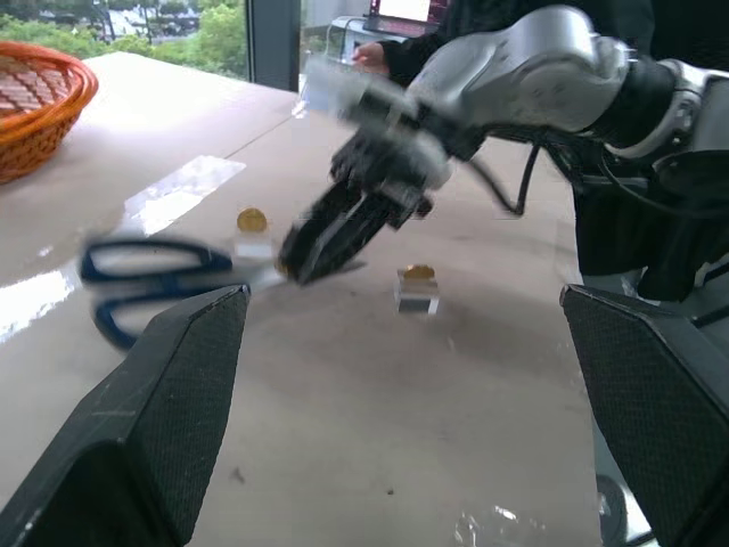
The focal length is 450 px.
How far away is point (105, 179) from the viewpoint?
42.1 centimetres

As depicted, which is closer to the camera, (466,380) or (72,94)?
(466,380)

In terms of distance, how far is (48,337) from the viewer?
0.264 m

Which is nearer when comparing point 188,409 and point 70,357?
point 188,409

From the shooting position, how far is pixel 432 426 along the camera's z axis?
24.6 cm

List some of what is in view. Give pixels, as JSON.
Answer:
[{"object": "small clear holder", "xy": [418, 296]}]

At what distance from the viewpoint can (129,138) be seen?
1.636ft

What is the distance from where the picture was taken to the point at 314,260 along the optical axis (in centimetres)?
28.4

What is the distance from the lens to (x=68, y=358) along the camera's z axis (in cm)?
25.4

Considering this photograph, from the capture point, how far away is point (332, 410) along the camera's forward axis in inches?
9.71

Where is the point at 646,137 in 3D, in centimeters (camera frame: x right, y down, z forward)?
(18.0, -8.7, 28.3)

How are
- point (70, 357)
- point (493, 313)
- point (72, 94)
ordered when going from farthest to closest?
point (72, 94) > point (493, 313) > point (70, 357)

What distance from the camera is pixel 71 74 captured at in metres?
0.483

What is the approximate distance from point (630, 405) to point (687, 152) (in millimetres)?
268

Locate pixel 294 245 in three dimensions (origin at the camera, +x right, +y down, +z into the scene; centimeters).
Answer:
(-4.4, -1.8, 28.4)

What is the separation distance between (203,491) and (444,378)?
217mm

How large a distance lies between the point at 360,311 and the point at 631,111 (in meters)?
0.213

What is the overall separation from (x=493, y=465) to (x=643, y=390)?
7.03 inches
